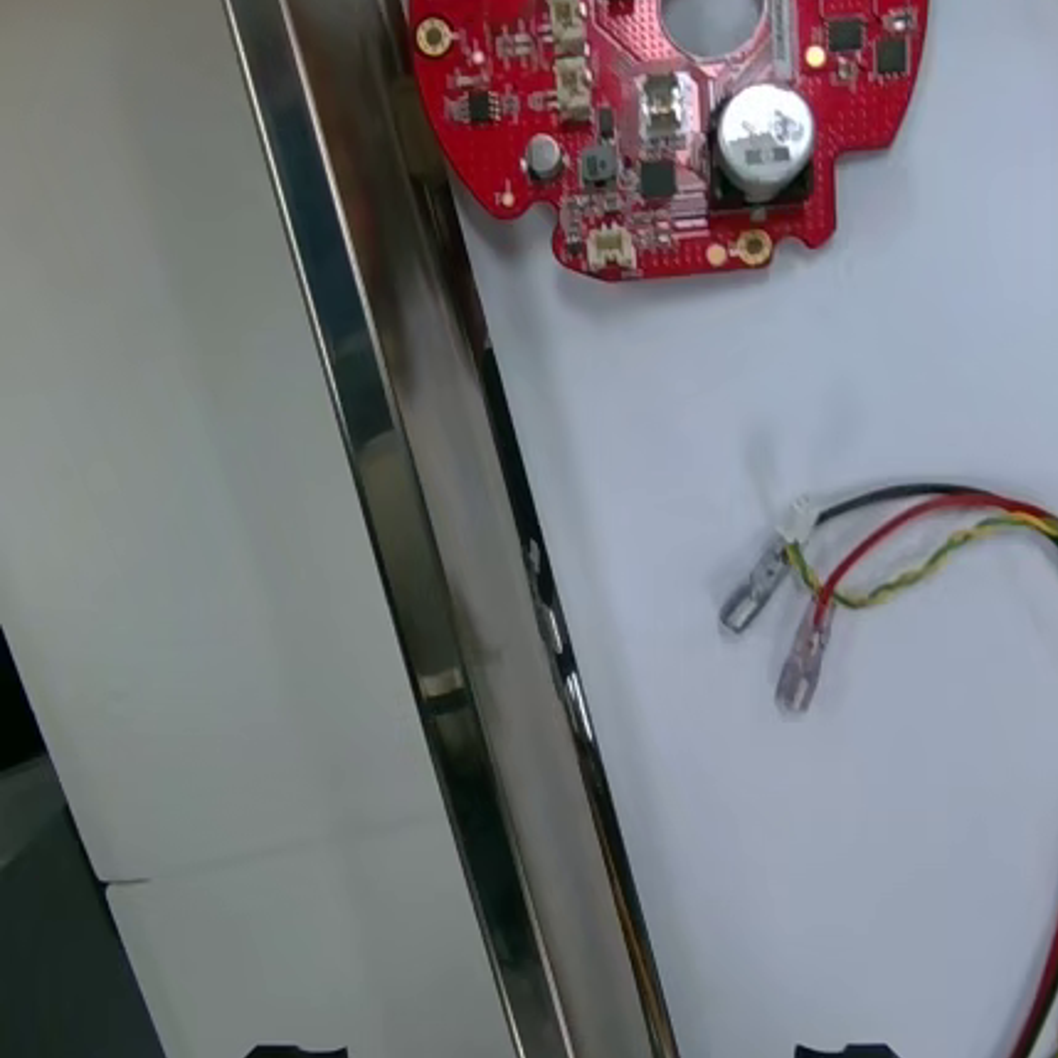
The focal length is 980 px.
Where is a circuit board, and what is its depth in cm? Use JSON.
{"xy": [617, 90], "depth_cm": 17.1}
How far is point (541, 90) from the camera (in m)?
0.17
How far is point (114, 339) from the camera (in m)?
0.21
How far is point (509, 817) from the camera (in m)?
0.18
